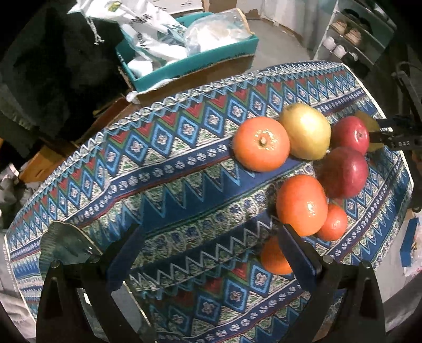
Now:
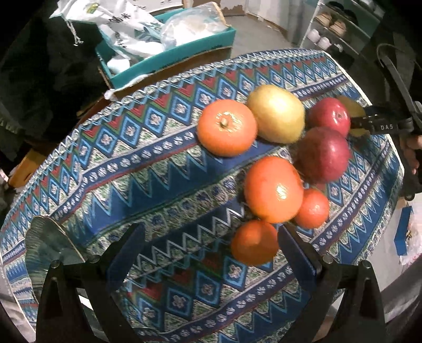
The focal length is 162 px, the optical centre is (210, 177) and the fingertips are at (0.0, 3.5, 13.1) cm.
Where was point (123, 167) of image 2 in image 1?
[156, 176]
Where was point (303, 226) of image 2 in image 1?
[323, 239]
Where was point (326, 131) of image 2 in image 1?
[349, 152]
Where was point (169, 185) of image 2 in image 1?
[203, 197]
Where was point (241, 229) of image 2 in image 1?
[269, 240]
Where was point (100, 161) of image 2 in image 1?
[130, 169]
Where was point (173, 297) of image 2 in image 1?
[203, 304]
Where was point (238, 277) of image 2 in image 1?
[263, 284]
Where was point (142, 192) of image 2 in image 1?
[176, 203]
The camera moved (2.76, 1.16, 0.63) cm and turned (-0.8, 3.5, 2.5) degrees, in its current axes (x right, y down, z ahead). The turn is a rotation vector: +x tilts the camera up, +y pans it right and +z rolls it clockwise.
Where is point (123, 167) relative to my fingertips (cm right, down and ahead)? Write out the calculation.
In image 1: (156, 176)
Lens distortion: too large to triangulate
Estimated depth ≈ 16.9 cm
Right of the camera ≈ -10.0 cm
Down from the camera ≈ -1.2 cm
Offset = (right, down, depth) - fingertips = (-10.0, -1.2, 16.9) - (0.0, 3.5, 13.1) = (-10.0, -4.7, 3.8) cm
Between the fingers? no
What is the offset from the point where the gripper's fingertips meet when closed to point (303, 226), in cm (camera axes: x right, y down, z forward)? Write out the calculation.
In image 1: (323, 239)
Lens distortion: too large to triangulate
Estimated depth ≈ 15.5 cm
Right of the camera ≈ 10.5 cm
Down from the camera ≈ 5.5 cm
Offset = (right, down, depth) - fingertips = (10.5, 5.5, 15.5) - (0.0, 3.5, 13.1) = (10.5, 2.0, 2.4) cm
Between the fingers? no
